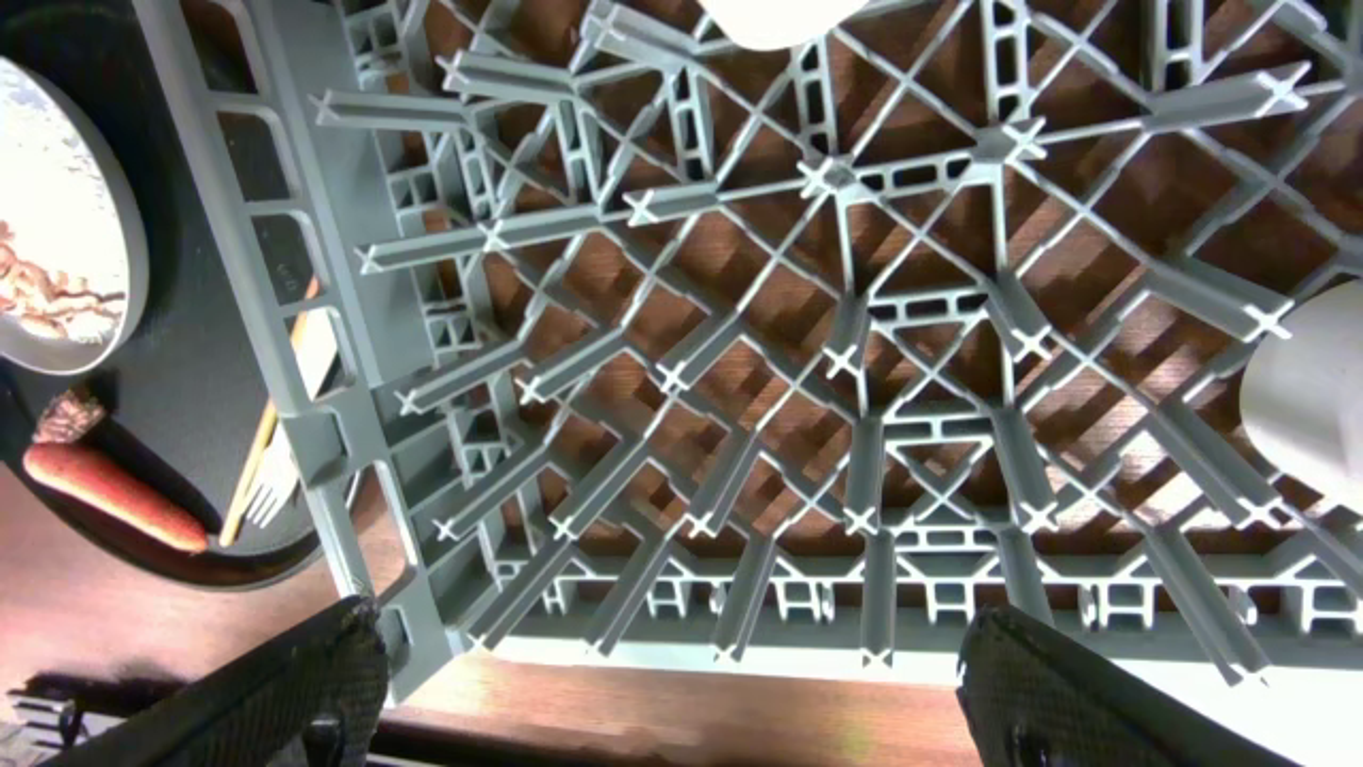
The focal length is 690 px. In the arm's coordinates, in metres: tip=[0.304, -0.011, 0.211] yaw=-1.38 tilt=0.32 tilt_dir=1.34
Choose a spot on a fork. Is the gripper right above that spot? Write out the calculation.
Fork: at (267, 491)
Spot straight below the gripper: (825, 322)
Offset right in the picture ≈ -0.330 m
Offset up in the picture ≈ -0.130 m
Picture right, in the arm's axes = (cos(yaw), sin(yaw)) = (cos(-1.38), sin(-1.38)) = (0.190, -0.982)
Picture up, in the arm's axes = (-sin(yaw), cos(yaw)) = (0.982, 0.190)
Move = offset right × picture right + offset up × picture up = -0.330 × (0.190, -0.982) + (-0.130) × (0.982, 0.190) = (-0.190, 0.299) m
Goal = tip + move = (0.304, -0.011) + (-0.190, 0.299) = (0.114, 0.288) m
Distance to move = √((-0.190)² + 0.299²) = 0.354 m
Lined up (within 0.02 m)? 0.354 ≥ 0.02, so no
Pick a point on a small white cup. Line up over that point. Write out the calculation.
Small white cup: at (1310, 416)
Spot straight below the gripper: (825, 322)
Offset right in the picture ≈ 0.147 m
Offset up in the picture ≈ -0.007 m
Picture right, in the arm's axes = (cos(yaw), sin(yaw)) = (cos(-1.38), sin(-1.38)) = (0.190, -0.982)
Picture up, in the arm's axes = (-sin(yaw), cos(yaw)) = (0.982, 0.190)
Move = offset right × picture right + offset up × picture up = 0.147 × (0.190, -0.982) + (-0.007) × (0.982, 0.190) = (0.021, -0.146) m
Goal = tip + move = (0.304, -0.011) + (0.021, -0.146) = (0.325, -0.157) m
Distance to move = √(0.021² + (-0.146)²) = 0.148 m
Lined up already (within 0.02 m)? 0.148 ≥ 0.02, so no
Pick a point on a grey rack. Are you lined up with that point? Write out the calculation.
Grey rack: at (852, 363)
Spot straight below the gripper: (825, 322)
Offset right in the picture ≈ 0.015 m
Offset up in the picture ≈ -0.001 m
Picture right, in the arm's axes = (cos(yaw), sin(yaw)) = (cos(-1.38), sin(-1.38)) = (0.190, -0.982)
Picture up, in the arm's axes = (-sin(yaw), cos(yaw)) = (0.982, 0.190)
Move = offset right × picture right + offset up × picture up = 0.015 × (0.190, -0.982) + (-0.001) × (0.982, 0.190) = (0.002, -0.015) m
Goal = tip + move = (0.304, -0.011) + (0.002, -0.015) = (0.306, -0.026) m
Distance to move = √(0.002² + (-0.015)²) = 0.015 m
Lined up (within 0.02 m)? 0.015 < 0.02, so yes
